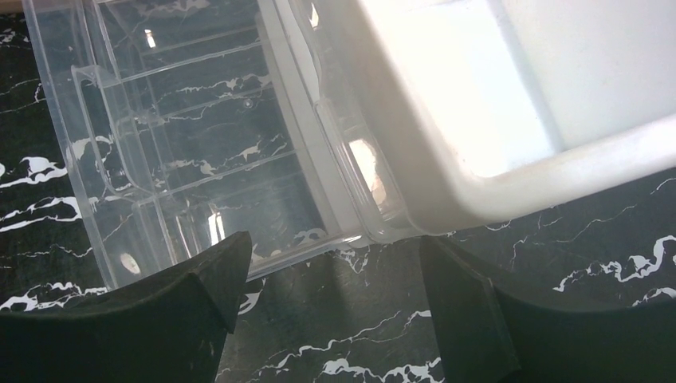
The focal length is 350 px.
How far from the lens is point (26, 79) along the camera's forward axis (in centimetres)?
28.2

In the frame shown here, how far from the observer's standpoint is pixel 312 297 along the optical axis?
287 mm

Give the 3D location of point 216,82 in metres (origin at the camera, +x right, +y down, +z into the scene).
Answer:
(-0.109, -0.100, 0.307)

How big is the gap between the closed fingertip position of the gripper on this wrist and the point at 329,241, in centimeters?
15.0

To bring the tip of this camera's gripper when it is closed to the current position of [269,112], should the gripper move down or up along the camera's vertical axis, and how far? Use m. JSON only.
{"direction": "up", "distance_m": 0.093}

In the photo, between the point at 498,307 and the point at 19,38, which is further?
the point at 19,38

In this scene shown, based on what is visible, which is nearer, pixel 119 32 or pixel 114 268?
pixel 114 268

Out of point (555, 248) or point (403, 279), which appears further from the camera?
point (555, 248)

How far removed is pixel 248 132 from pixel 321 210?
0.307 feet

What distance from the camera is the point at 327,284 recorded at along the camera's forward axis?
11.46 inches

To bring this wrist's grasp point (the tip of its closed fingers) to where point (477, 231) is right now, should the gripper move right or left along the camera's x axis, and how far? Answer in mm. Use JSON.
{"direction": "right", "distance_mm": 131}

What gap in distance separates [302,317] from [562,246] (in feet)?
0.842

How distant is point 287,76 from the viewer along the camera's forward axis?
31.8cm

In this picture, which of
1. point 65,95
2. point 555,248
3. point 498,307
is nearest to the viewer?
point 498,307

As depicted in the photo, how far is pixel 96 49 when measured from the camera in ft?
0.970

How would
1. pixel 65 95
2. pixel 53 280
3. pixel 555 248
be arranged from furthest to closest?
pixel 555 248
pixel 65 95
pixel 53 280

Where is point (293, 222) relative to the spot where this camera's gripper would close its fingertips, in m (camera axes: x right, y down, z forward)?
(-0.037, 0.004, 0.146)

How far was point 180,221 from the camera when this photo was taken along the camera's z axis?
0.281m

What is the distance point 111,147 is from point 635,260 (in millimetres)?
501

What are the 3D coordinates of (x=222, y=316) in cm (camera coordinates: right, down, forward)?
(-3.8, 4.0, 11.2)

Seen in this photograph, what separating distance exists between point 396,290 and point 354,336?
0.052 m

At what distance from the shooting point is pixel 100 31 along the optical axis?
0.979ft

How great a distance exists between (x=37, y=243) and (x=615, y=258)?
0.512m

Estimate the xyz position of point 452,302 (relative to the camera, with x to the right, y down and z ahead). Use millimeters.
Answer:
(35, 33, 106)

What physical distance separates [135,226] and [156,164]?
5.2 centimetres

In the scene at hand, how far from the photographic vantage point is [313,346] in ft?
0.920

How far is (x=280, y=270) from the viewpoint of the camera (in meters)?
0.287
